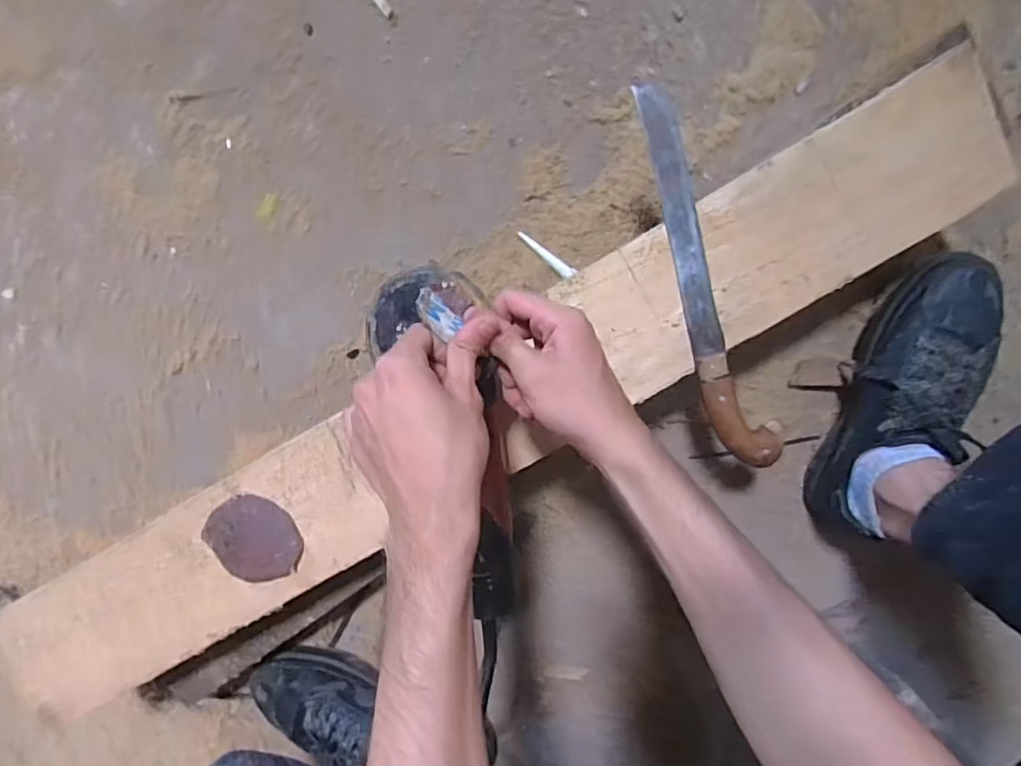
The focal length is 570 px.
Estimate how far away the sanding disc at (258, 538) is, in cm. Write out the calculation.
Edge pixels: (225, 500), (287, 576)
True span ≈ 8.6 cm
Apparent span = √((287 − 225)² + (576 − 500)²) = 98 px
Distance from the camera = focal length × true span / apparent span = 570 × 8.6 / 98 = 50.0 cm
